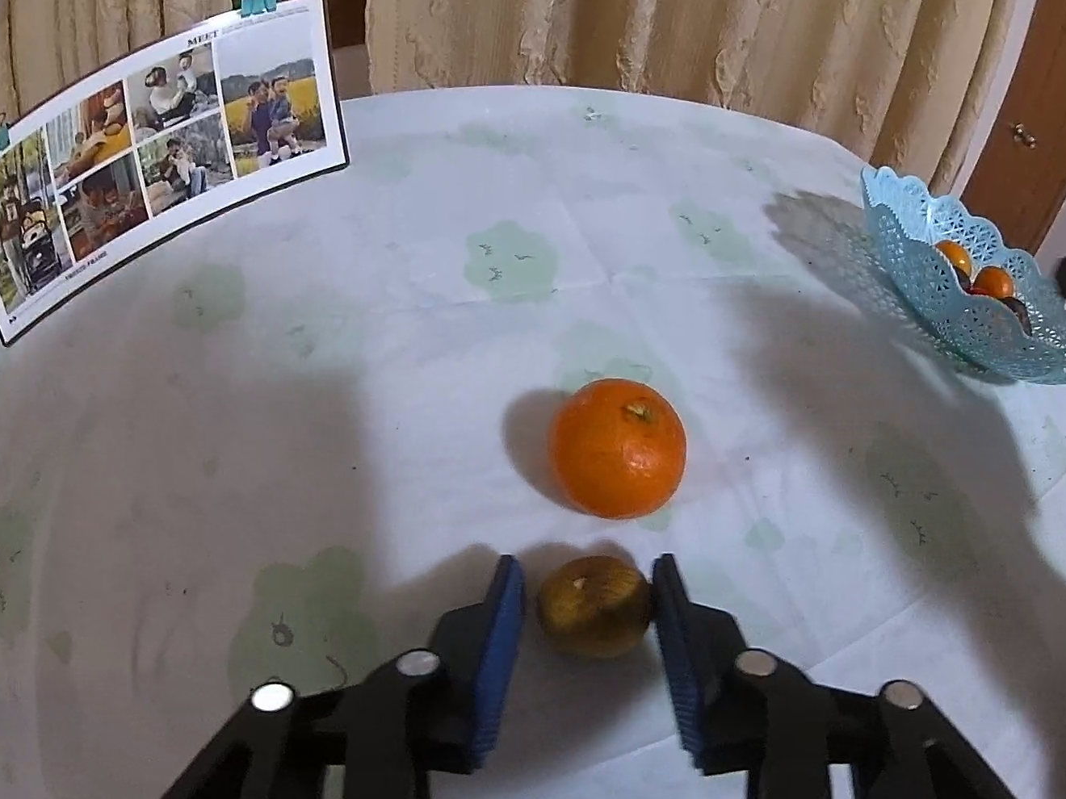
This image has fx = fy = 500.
**Question:** Would turning the camera right swing it away from or toward the light blue lattice basket at [917, 275]?
**Answer:** toward

**Question:** Nudging the light blue lattice basket at [917, 275] so it sits further from the image's vertical centre line means moving it which way, right or left?
**Answer:** right

